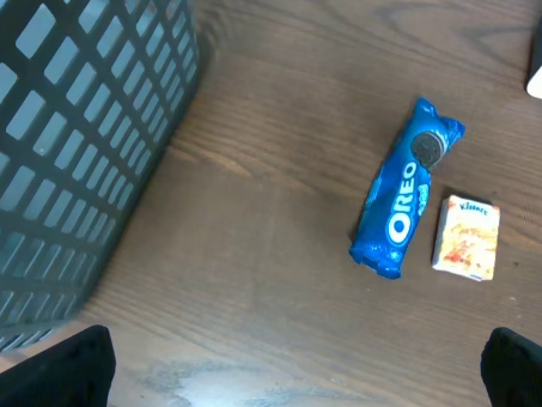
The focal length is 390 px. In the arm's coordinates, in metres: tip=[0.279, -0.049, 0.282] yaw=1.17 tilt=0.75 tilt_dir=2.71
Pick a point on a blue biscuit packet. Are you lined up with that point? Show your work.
Blue biscuit packet: at (397, 198)
Going straight down, the gripper lands at: (283, 332)
Gap right in the image ~ 0.109 m
Gap up in the image ~ 0.127 m
Image right, in the arm's axes = (cos(yaw), sin(yaw)) = (cos(1.17), sin(1.17)) = (0.390, 0.921)
Image up, in the arm's axes = (-sin(yaw), cos(yaw)) = (-0.921, 0.390)
Move = gap right * image right + gap up * image up = 0.109 * (0.390, 0.921) + 0.127 * (-0.921, 0.390) = (-0.074, 0.150) m
Target = tip + move = (0.279, -0.049) + (-0.074, 0.150) = (0.205, 0.101) m
Length of the move = sqrt((-0.074)**2 + 0.150**2) = 0.167 m
Lined up (within 0.02 m)? 0.167 >= 0.02, so no
